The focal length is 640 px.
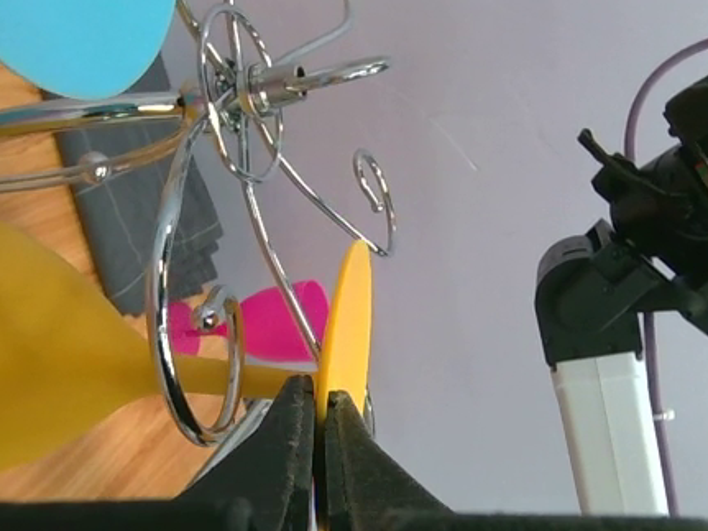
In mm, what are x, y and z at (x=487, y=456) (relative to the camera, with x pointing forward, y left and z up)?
(807, -169, -243)

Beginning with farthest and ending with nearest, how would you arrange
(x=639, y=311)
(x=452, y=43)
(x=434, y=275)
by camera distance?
1. (x=434, y=275)
2. (x=452, y=43)
3. (x=639, y=311)

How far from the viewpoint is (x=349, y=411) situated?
12.0 centimetres

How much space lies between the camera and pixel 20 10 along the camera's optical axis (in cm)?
11.0

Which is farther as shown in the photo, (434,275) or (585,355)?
(434,275)

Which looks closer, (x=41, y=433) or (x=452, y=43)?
(x=41, y=433)

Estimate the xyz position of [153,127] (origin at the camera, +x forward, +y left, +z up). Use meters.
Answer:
(0.668, 0.208, 0.142)

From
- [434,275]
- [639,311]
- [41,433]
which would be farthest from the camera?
[434,275]

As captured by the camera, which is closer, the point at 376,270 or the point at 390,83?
the point at 390,83

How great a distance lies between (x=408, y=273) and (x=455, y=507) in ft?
1.09

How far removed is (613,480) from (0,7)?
432 mm

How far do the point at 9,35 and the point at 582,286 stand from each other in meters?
0.34

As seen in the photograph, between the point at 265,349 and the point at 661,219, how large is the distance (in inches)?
15.85

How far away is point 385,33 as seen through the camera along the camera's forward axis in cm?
69.0

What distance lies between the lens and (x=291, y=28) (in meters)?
0.71

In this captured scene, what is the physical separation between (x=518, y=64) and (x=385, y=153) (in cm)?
16.3

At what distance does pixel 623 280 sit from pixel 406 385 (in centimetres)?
46.1

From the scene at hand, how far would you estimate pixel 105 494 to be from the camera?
0.56 metres

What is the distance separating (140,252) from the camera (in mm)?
623

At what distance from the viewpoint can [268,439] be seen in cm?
10.3

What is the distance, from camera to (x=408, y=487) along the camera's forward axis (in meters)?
0.09

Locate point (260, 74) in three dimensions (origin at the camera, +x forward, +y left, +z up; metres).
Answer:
(0.211, 0.030, 0.061)

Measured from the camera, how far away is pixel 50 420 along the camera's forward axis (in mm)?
149
